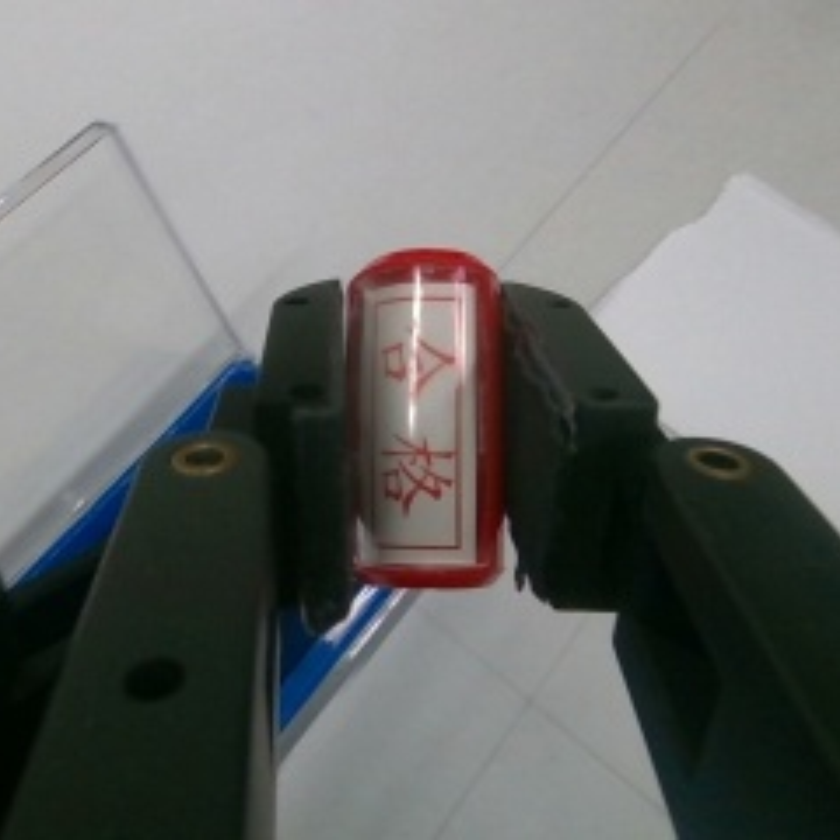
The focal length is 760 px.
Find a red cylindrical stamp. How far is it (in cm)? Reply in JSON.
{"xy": [425, 292], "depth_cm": 10.0}
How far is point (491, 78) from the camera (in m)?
0.304
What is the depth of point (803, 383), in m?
0.260
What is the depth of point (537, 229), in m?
0.279
